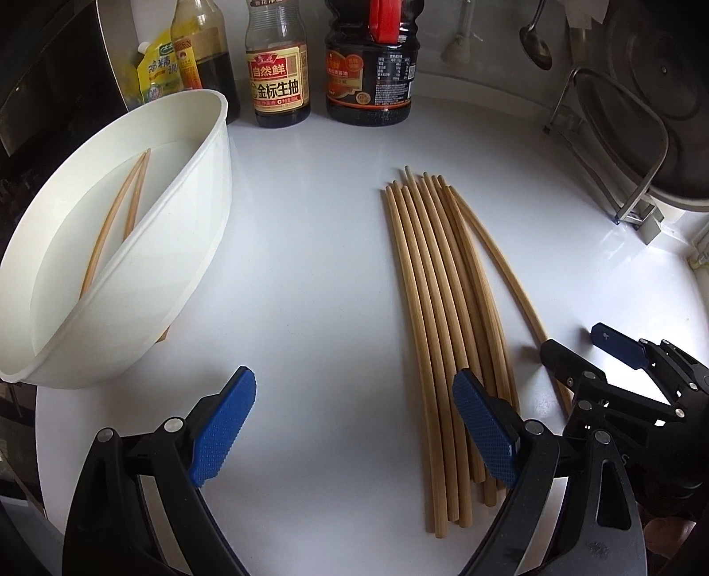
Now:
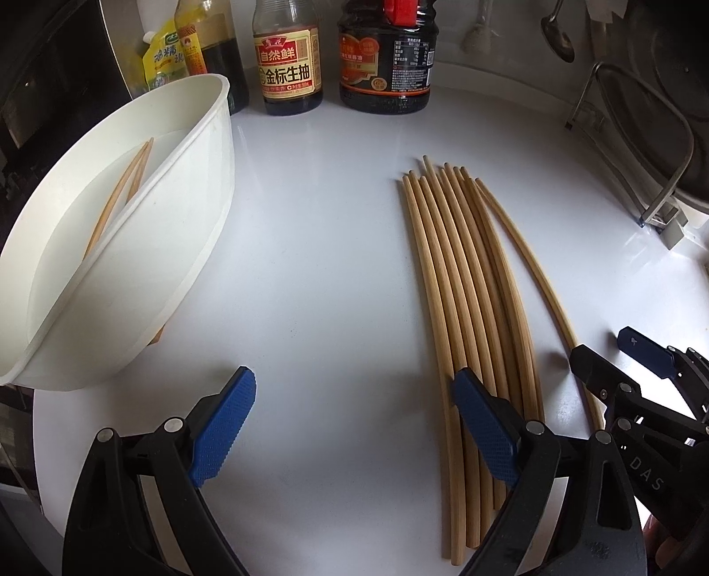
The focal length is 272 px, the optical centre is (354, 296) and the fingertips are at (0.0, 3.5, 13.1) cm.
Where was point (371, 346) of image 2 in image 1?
[358, 345]
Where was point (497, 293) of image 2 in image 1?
[471, 293]
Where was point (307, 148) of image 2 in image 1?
[296, 159]
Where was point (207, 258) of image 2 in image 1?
[208, 264]
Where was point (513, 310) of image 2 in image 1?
[486, 309]
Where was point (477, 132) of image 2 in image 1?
[455, 141]
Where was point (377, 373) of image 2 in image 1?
[364, 370]
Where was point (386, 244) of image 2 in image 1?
[371, 250]
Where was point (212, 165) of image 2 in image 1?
[215, 179]
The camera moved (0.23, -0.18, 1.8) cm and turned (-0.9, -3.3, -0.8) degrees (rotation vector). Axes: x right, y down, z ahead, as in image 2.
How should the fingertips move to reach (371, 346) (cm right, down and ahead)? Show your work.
Match in image 1: (358, 345)
Lens distortion: small
With the camera's turn undone = (358, 345) rotated by (0.9, 3.3, 0.8) degrees = (373, 341)
Shift in y = 341 − 346 = -5 px, too small to triangulate
Estimated depth ≈ 13.1 cm
Right of the camera = (x − centre x) × depth ÷ focal length = (371 − 354) × 13.1 ÷ 272 = 0.8 cm
Down from the camera = (y − centre y) × depth ÷ focal length = (346 − 296) × 13.1 ÷ 272 = 2.4 cm
Offset = (right, down, depth) − fingertips = (0.8, 2.4, 13.1) − (0.0, 3.5, 13.1) = (0.8, -1.1, 0.0) cm
Would closing now pinch that exact spot? yes
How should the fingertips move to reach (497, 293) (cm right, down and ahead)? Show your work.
Match in image 1: (471, 293)
Lens distortion: too large to triangulate
Estimated depth ≈ 13.8 cm
Right of the camera ≈ 8.0 cm
Down from the camera ≈ -0.2 cm
Offset = (right, down, depth) − fingertips = (8.0, -0.2, 13.8) − (0.0, 3.5, 13.1) = (8.0, -3.7, 0.7) cm
Would closing now pinch that exact spot? no
